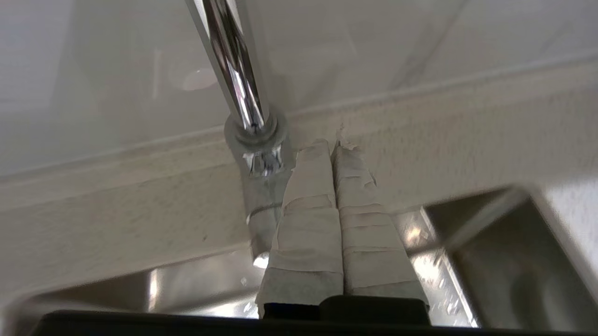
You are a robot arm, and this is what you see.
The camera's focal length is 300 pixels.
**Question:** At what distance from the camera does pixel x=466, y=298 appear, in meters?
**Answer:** approx. 0.451 meters

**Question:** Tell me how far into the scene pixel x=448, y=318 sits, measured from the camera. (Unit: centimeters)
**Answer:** approx. 44.5 centimeters

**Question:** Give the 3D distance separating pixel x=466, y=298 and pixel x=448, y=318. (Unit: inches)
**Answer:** approx. 1.6 inches

